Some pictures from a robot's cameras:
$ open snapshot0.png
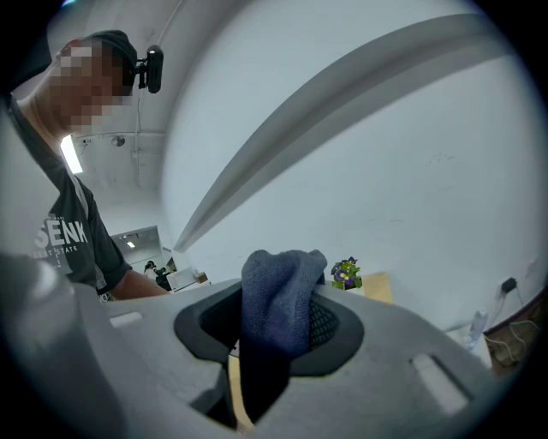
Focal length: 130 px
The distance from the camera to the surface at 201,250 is 151.5 cm.
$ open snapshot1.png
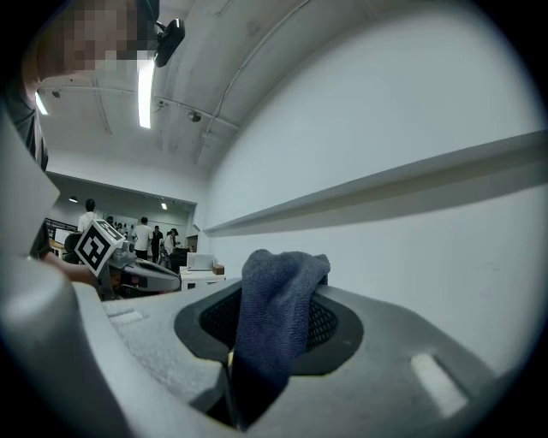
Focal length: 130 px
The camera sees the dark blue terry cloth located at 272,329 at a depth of 7.3 cm.
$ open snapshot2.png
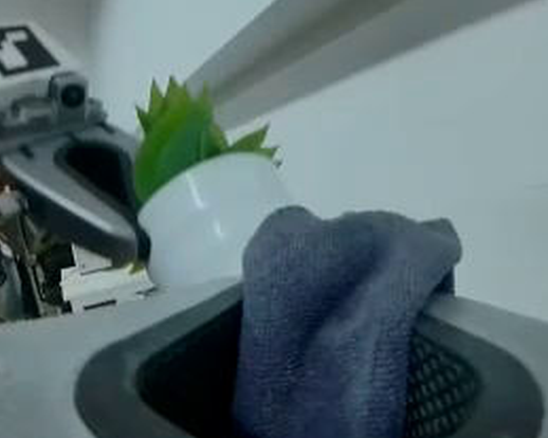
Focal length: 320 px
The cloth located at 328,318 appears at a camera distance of 9.4 cm.
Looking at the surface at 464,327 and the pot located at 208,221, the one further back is the pot located at 208,221.
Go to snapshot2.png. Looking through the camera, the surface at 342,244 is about 9.1 cm away.
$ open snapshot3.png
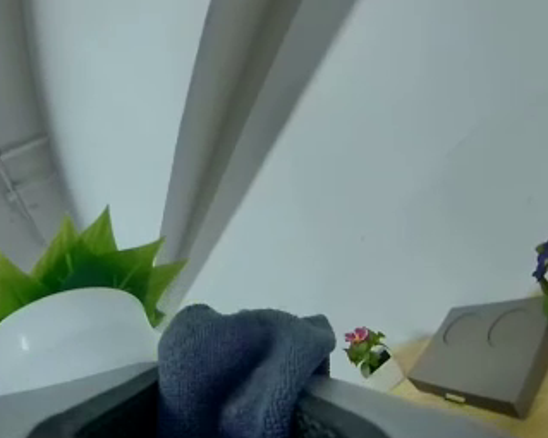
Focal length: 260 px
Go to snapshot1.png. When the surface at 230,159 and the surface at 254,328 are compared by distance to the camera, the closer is the surface at 254,328.
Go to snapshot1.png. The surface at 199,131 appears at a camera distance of 211.1 cm.
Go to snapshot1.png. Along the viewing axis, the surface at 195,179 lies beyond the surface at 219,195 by 98.9 cm.
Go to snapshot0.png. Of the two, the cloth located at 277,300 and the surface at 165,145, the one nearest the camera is the cloth located at 277,300.
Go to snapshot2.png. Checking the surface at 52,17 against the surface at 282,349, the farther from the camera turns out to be the surface at 52,17.
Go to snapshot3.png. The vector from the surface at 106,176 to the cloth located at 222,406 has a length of 122.3 cm.
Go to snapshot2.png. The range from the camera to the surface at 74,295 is 154.6 cm.
